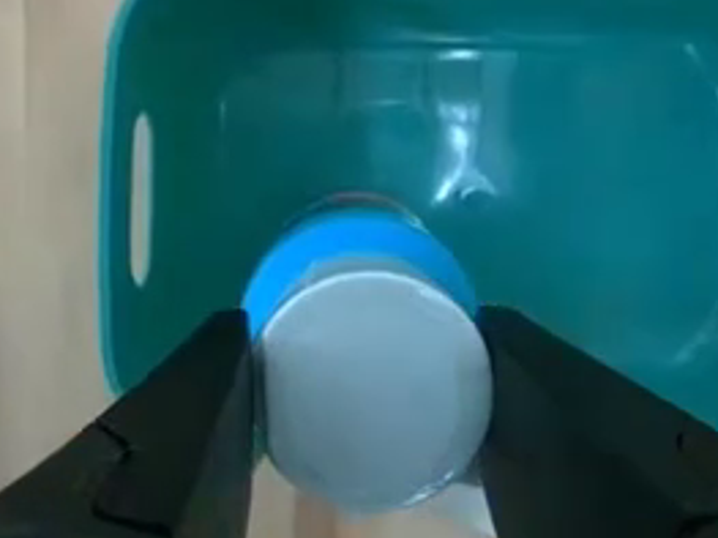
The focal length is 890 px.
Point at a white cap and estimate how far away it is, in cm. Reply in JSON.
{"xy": [361, 397], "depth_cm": 9.5}
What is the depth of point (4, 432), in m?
0.22
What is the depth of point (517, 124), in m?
0.21
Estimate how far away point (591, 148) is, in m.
0.21
